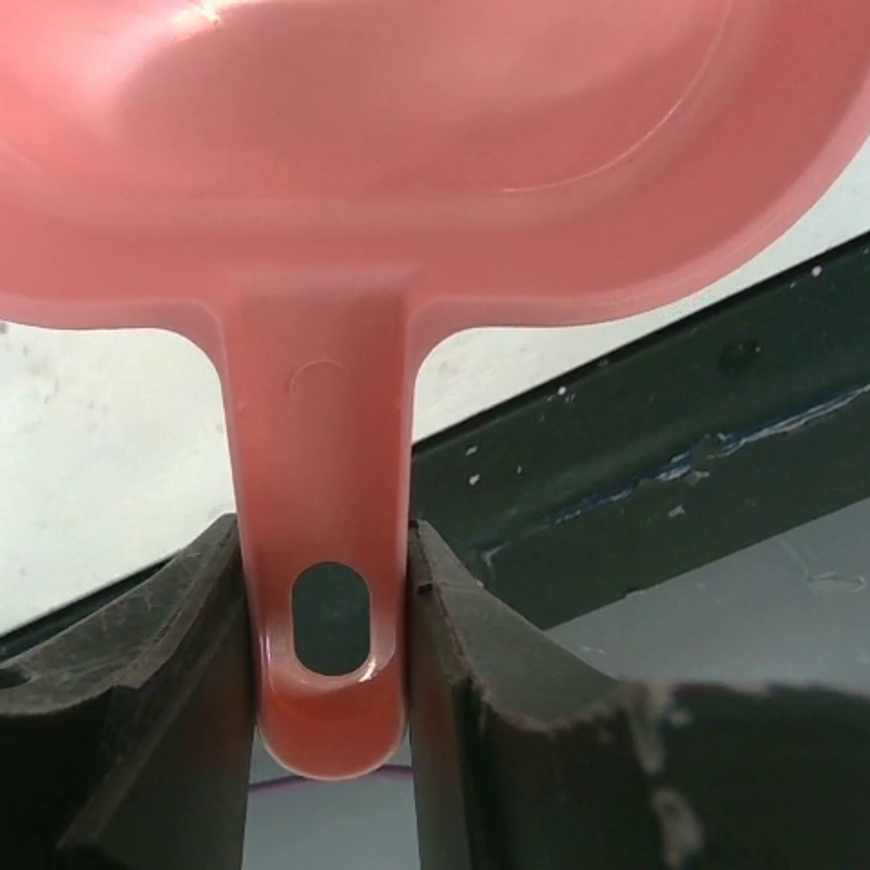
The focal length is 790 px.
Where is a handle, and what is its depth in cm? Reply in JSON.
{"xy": [314, 345], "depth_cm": 10.0}
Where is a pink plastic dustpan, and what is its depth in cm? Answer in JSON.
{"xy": [314, 182], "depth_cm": 11.5}
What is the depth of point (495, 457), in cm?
27.9
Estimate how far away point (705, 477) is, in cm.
30.0
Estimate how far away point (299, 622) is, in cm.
12.2
